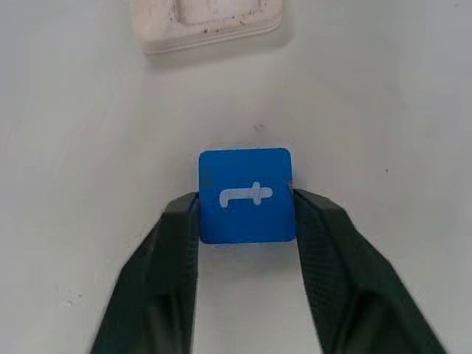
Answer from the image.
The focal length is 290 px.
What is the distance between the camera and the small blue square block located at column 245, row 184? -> Roughly 9.8cm from the viewpoint.
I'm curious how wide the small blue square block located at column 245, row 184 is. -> I'd estimate 3.0cm.
